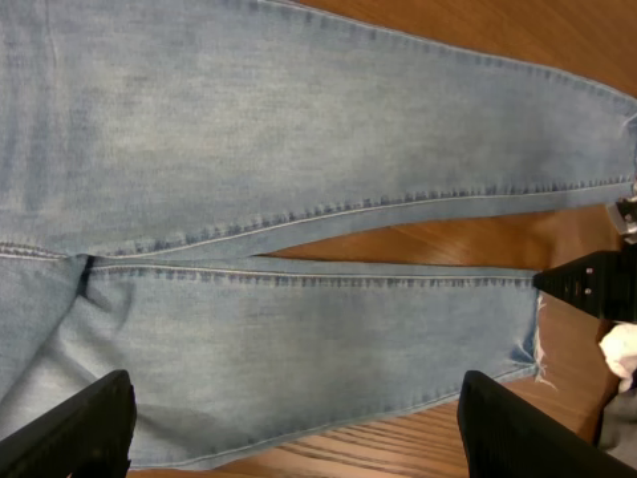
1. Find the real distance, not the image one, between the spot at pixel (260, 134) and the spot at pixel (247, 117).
1.8 cm
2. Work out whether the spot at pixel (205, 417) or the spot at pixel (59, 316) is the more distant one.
the spot at pixel (205, 417)
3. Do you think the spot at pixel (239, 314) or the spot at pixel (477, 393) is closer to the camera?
the spot at pixel (477, 393)
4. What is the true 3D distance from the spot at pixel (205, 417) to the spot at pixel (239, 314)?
9.7 cm
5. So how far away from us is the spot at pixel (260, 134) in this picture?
36.3 cm
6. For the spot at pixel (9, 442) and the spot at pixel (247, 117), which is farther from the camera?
the spot at pixel (247, 117)
